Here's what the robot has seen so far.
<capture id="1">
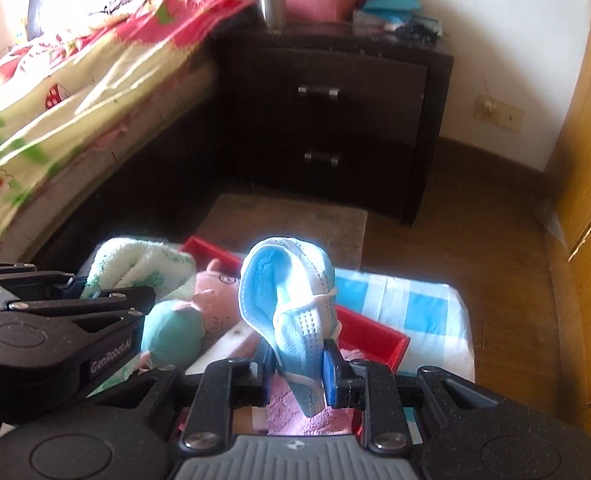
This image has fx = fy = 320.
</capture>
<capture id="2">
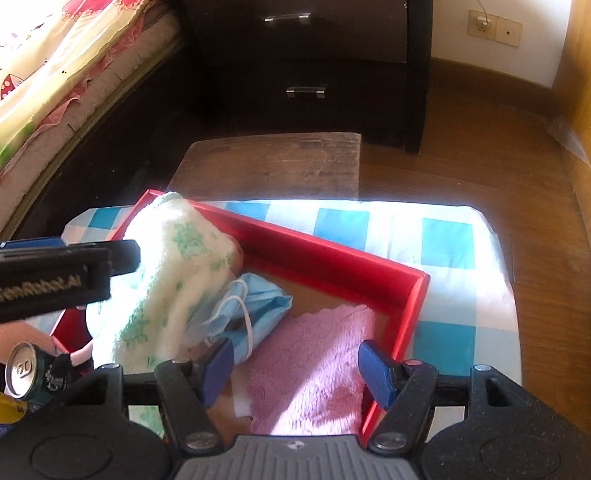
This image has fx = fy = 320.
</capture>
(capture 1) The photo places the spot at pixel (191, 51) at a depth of 22.9 inches.
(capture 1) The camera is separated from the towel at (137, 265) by 6.7 inches.
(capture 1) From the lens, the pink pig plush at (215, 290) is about 12.8 inches away.
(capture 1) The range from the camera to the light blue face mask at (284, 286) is 5.3 inches.
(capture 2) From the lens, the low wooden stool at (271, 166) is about 16.4 inches away.
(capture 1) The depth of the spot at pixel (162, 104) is 23.4 inches.
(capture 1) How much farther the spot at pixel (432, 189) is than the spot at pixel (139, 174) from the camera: 14.5 inches.
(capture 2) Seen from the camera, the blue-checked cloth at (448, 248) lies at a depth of 11.2 inches.
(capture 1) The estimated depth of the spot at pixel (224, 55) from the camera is 26.3 inches.
